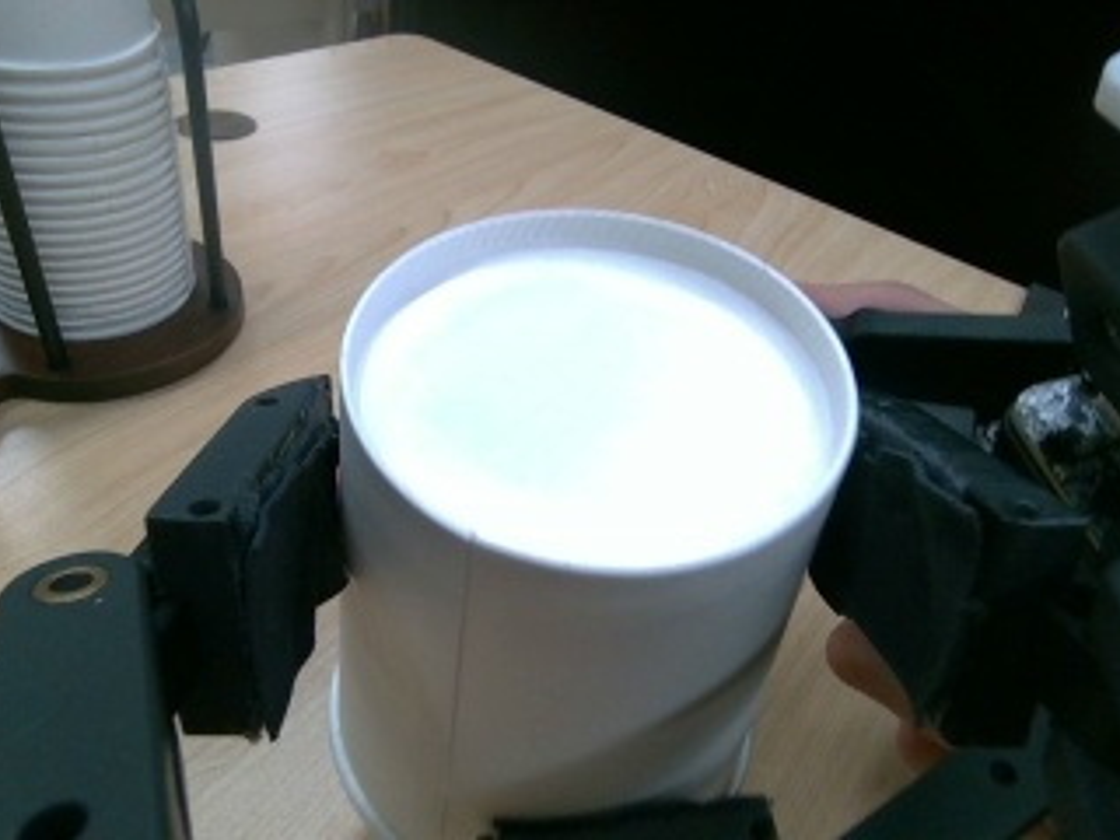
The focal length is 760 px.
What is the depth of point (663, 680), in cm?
7.9
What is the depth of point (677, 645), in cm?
7.6
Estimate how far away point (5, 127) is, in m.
0.225
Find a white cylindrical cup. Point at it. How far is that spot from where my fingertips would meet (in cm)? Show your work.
Where the fingertips would meet: at (561, 433), depth ≈ 11.2 cm
White cylindrical cup: at (600, 379), depth ≈ 8.8 cm
Ahead = object depth - fingertip depth = 8.8 - 11.2 = -2.4 cm
Right of the fingertips ≈ 0.2 cm
Down from the fingertips ≈ -0.7 cm
Distance = √(ahead² + right² + down²) = √((-2.4)² + 0.2² + (-0.7)²) = 2.5 cm
